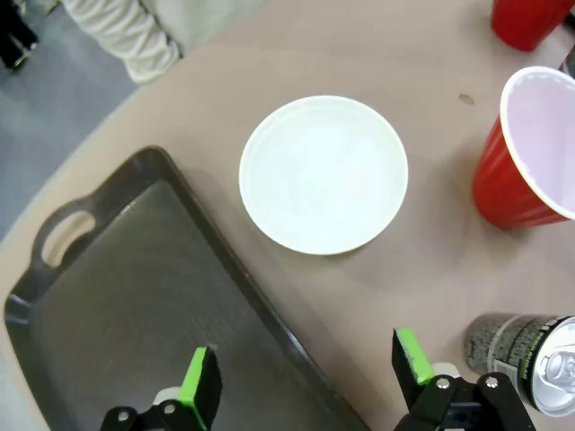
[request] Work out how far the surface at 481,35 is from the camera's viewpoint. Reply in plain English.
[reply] The camera is separated from the surface at 481,35 by 27.0 centimeters.
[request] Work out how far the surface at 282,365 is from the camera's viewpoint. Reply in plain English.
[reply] The camera is separated from the surface at 282,365 by 22.0 centimeters.
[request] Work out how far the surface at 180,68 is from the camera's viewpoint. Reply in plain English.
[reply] The camera is separated from the surface at 180,68 by 28.8 centimeters.
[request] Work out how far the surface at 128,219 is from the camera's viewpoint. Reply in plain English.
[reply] The camera is separated from the surface at 128,219 by 25.2 centimeters.
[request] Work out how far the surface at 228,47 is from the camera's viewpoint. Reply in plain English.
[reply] The camera is separated from the surface at 228,47 by 29.0 centimeters.
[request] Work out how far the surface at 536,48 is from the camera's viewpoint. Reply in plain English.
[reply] The camera is separated from the surface at 536,48 by 26.2 centimeters.
